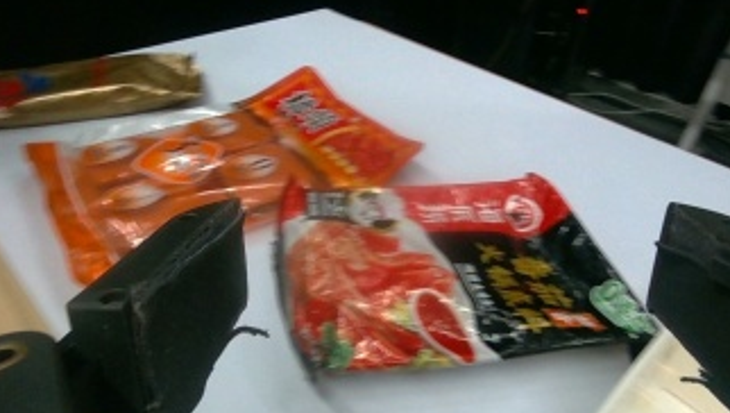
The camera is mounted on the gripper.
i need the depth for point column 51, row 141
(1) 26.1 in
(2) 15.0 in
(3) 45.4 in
2
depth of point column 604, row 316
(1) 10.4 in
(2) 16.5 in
1
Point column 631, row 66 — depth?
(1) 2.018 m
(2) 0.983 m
1
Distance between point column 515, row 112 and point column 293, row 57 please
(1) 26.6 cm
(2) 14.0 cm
1
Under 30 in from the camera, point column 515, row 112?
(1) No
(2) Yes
2
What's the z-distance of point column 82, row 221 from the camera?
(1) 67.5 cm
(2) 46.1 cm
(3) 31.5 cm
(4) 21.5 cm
3
